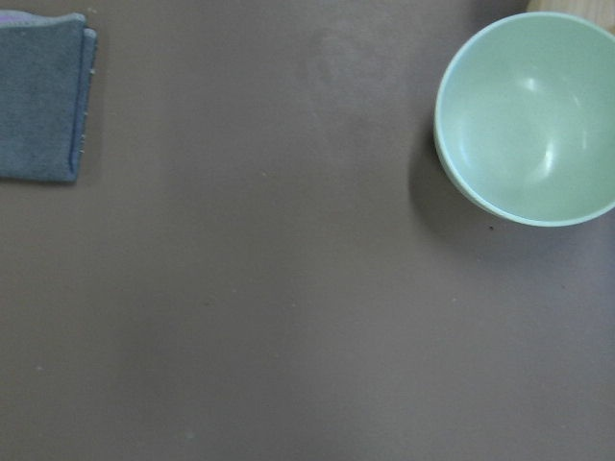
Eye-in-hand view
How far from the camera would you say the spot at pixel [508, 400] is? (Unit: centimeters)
Looks like 31.1 centimeters.

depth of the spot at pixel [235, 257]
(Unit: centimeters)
32.3 centimeters.

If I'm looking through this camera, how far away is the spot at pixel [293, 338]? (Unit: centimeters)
Depth: 31.8 centimeters.

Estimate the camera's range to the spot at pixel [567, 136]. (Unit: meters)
0.311 meters or so.

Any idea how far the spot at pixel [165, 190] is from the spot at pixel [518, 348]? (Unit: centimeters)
About 27.8 centimeters, straight-line.

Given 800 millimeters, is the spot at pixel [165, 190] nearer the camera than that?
Yes.

